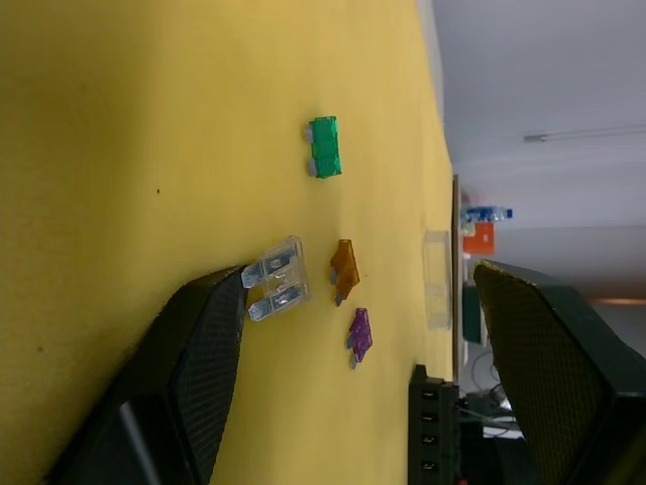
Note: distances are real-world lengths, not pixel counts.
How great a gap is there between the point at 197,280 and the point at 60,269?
2.6cm

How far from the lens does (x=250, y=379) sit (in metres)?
0.092

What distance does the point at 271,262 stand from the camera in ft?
0.324

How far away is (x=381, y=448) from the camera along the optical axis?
19.9 cm

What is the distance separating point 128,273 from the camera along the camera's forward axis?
0.062 m

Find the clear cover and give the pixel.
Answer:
(436,279)

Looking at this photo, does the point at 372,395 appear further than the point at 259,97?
Yes

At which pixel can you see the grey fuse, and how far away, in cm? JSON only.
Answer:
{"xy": [276, 277], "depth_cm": 10.0}

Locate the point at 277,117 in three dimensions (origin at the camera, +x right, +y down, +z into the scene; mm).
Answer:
(-13, -34, 107)

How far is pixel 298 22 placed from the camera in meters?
0.120

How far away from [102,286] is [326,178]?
92 millimetres

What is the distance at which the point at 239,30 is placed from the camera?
3.57 inches

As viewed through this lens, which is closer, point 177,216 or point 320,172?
point 177,216

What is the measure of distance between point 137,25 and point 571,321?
86 millimetres

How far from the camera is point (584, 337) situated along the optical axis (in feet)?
0.199

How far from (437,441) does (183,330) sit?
0.254 meters

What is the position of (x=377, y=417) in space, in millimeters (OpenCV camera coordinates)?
(26, 85, 192)

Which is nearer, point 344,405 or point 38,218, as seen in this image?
point 38,218

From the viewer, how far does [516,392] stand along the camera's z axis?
0.257 feet
